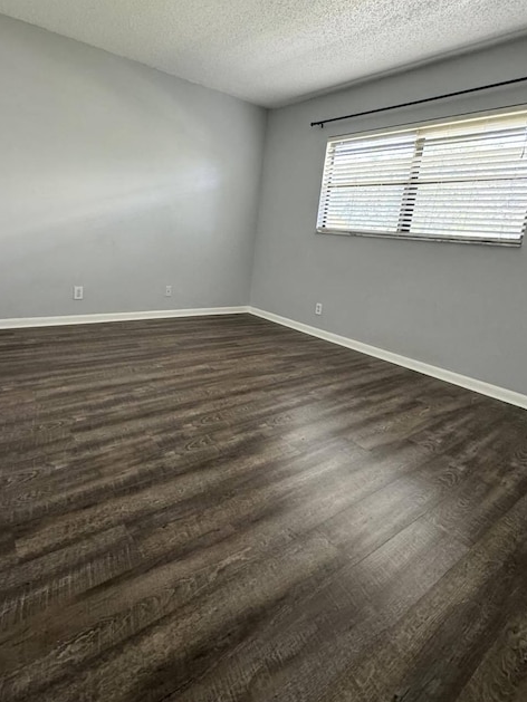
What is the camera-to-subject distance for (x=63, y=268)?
136 inches

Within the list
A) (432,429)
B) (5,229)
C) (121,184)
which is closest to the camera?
(432,429)

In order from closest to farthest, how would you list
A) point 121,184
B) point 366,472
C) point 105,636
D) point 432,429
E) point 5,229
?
1. point 105,636
2. point 366,472
3. point 432,429
4. point 5,229
5. point 121,184

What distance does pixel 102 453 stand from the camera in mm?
1784

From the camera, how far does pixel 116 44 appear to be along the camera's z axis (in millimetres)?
2936

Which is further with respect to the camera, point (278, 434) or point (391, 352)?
point (391, 352)

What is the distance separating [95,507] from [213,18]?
3.26 meters

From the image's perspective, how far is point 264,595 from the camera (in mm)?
1260

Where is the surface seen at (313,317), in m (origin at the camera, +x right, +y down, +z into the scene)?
(0.55, -0.43, 4.41)

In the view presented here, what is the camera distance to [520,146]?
284cm

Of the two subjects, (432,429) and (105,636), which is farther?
(432,429)

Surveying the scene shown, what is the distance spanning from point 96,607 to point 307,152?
445 centimetres

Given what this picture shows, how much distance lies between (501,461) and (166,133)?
406cm

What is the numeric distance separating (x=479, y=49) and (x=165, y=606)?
4022 millimetres

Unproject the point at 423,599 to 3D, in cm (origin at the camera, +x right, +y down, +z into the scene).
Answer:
(50, 79, 136)

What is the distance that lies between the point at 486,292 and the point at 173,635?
3.14 meters

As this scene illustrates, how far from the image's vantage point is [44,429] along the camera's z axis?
189 centimetres

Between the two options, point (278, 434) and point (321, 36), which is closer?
point (278, 434)

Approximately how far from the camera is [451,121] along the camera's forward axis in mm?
3086

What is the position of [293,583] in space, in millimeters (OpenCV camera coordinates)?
(82, 749, 1320)

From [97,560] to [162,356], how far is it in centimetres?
200

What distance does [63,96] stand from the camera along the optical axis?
9.76 feet

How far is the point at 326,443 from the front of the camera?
2.17 metres
